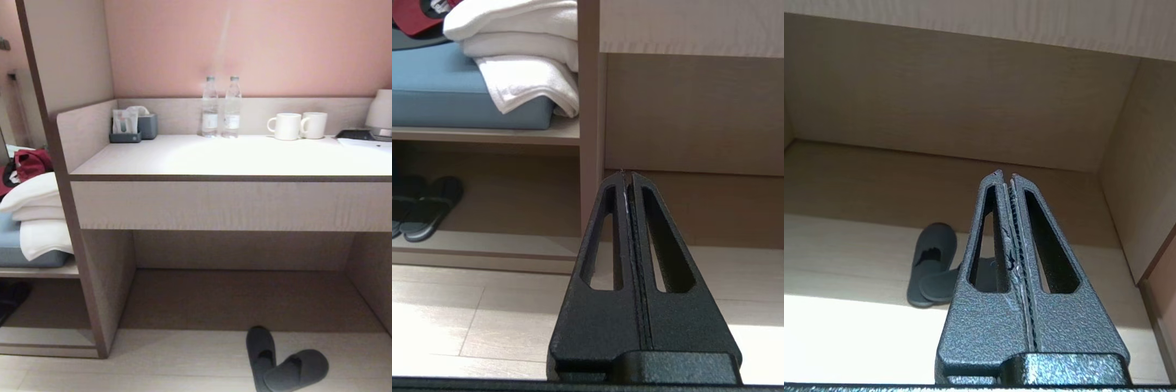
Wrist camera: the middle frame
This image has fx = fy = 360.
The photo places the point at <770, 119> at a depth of 1.233m.
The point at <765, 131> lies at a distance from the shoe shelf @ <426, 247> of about 1.188m.
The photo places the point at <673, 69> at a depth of 1.168m.
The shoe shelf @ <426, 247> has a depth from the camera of 1.002m.
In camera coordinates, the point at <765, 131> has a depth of 1.262m.
